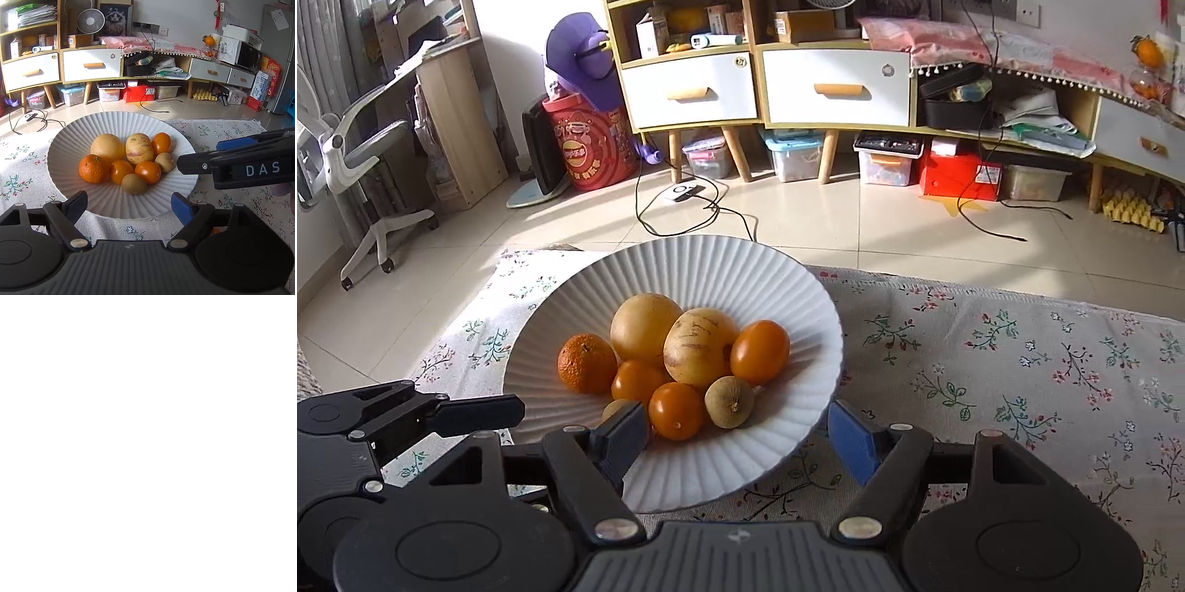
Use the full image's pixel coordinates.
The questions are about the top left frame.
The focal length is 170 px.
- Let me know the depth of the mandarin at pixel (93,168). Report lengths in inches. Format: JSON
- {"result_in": 7.5}
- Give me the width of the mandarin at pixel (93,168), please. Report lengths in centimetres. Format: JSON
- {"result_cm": 3.7}
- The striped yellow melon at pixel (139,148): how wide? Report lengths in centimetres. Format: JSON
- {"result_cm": 3.6}
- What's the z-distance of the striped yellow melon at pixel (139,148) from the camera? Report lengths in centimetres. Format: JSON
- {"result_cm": 22.0}
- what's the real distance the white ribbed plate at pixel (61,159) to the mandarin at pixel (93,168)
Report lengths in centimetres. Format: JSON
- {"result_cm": 5.4}
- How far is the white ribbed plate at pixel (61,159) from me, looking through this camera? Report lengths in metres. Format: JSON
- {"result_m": 0.212}
